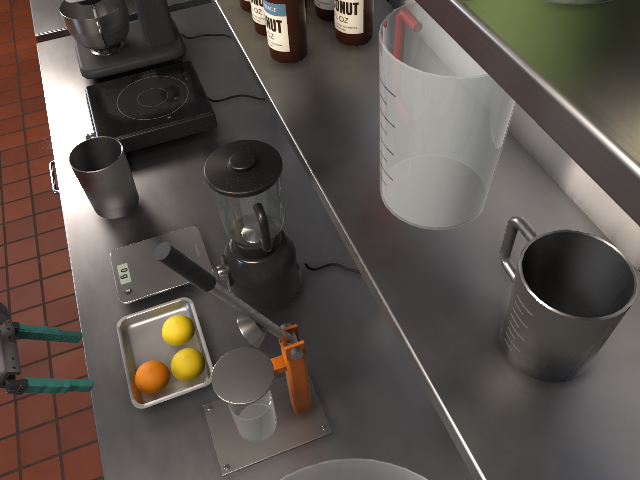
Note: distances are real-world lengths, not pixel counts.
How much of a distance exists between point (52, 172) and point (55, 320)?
0.853 m

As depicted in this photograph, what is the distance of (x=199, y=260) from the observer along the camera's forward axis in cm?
144.3

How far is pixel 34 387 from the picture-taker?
2.791 feet

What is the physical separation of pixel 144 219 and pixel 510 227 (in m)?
1.146

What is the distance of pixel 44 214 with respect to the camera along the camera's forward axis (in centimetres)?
284.8

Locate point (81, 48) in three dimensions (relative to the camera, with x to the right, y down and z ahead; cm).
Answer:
(-78.9, -63.4, 202.7)

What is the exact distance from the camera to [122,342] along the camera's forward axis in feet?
4.261

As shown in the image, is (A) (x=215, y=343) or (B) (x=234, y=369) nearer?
(B) (x=234, y=369)

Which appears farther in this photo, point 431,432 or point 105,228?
point 105,228

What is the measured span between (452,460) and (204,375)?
0.517 m

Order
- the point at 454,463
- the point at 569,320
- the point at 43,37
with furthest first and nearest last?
the point at 43,37, the point at 454,463, the point at 569,320

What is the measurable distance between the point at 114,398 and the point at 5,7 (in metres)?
3.838

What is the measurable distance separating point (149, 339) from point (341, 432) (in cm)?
46.4

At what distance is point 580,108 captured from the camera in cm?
27.5

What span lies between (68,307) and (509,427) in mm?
2274

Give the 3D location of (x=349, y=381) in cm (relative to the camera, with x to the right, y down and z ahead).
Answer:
(6.0, 28.7, 124.4)

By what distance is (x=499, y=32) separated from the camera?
317 mm

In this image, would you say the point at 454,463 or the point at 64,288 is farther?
the point at 64,288

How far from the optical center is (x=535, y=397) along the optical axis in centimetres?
59.0

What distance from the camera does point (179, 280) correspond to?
140.8 centimetres

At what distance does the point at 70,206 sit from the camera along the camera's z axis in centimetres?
160.4

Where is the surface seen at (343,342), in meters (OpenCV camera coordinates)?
(0.050, 0.218, 1.303)

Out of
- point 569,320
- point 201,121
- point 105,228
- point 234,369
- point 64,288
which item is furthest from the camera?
point 64,288
